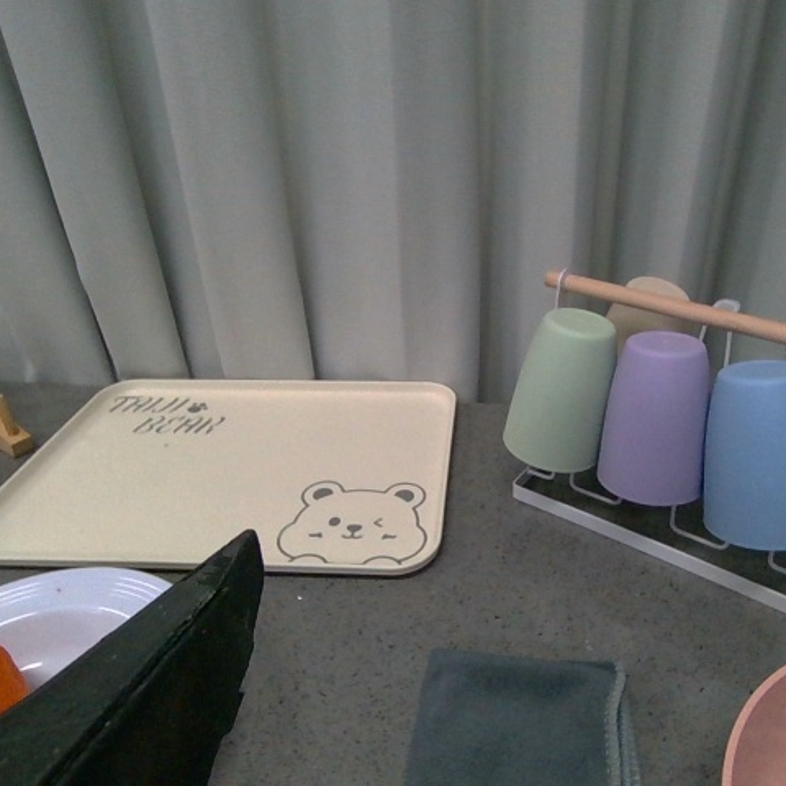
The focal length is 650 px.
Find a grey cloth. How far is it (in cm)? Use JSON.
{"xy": [501, 721], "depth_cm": 36.2}
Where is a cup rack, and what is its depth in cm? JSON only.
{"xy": [672, 536], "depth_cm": 49.1}
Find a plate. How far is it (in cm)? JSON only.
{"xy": [46, 618], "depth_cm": 41.5}
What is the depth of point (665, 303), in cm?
47.2
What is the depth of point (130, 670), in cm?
7.0
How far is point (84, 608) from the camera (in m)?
0.42
